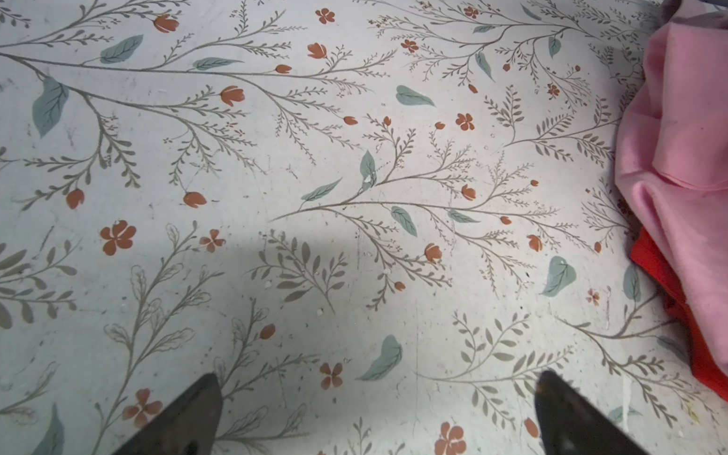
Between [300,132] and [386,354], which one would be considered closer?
[386,354]

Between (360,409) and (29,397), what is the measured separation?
14.1cm

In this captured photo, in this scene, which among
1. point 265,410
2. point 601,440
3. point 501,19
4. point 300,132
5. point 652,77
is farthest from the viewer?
point 501,19

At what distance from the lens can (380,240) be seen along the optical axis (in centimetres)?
19.6

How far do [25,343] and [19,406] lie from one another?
24mm

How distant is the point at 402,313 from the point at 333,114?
0.444ft

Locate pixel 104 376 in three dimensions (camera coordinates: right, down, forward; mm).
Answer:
(-116, 62, 150)

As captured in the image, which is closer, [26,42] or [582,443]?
[582,443]

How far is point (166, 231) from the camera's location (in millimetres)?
175

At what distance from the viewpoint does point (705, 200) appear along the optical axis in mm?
208

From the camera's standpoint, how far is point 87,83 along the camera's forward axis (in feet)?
0.65

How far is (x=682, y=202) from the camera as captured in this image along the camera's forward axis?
0.21 metres

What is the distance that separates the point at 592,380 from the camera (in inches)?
7.44

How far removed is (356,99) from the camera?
23.1 cm

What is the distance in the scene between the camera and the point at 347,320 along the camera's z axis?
0.578ft

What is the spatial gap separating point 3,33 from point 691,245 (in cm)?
44.4

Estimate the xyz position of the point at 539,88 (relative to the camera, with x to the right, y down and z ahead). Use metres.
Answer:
(0.160, -0.119, 0.275)

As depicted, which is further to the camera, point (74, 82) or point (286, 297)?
point (74, 82)

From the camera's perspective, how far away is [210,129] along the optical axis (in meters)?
0.20

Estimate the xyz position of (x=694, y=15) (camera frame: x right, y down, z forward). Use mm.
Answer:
(364, -218, 321)

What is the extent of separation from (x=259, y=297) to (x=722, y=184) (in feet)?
1.03

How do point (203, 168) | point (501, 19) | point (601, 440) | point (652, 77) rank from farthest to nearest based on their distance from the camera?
point (501, 19)
point (652, 77)
point (203, 168)
point (601, 440)

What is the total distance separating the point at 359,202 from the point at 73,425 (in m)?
0.16
